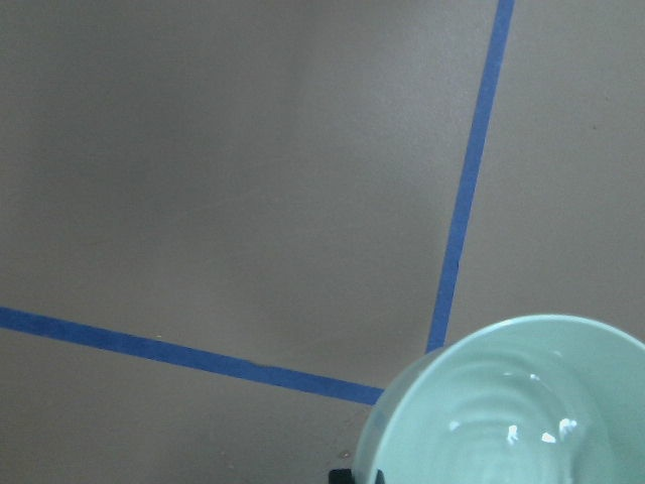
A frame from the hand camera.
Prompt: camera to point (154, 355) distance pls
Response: About 9.5 in

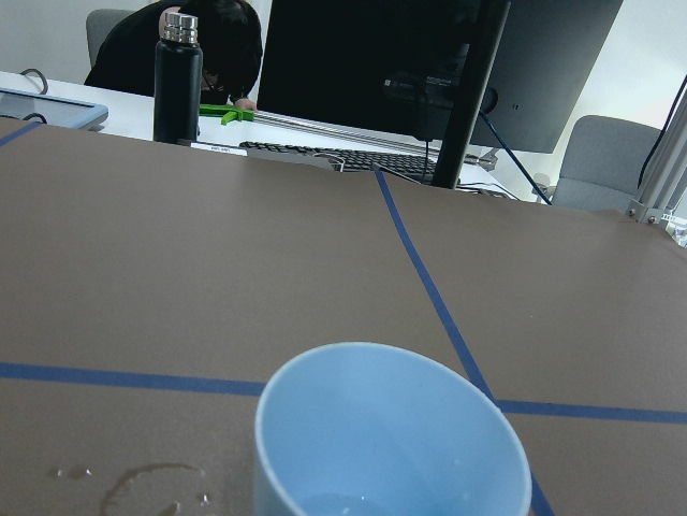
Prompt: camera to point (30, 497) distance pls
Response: About 7.3 in

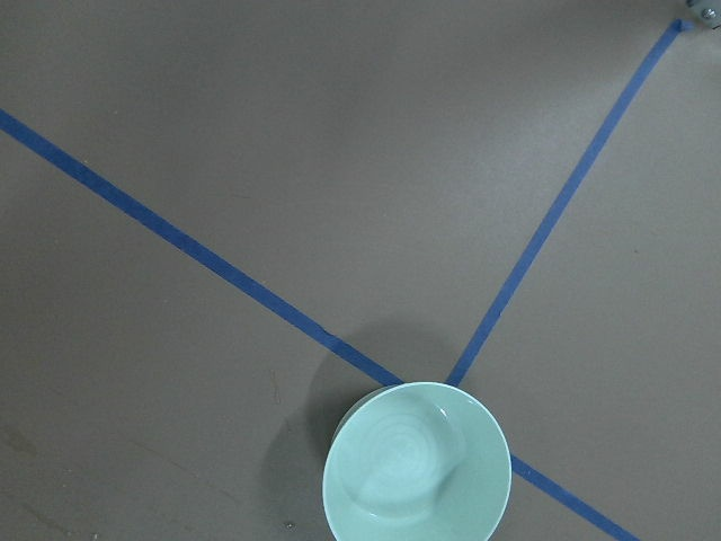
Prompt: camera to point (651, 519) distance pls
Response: About 15.8 in

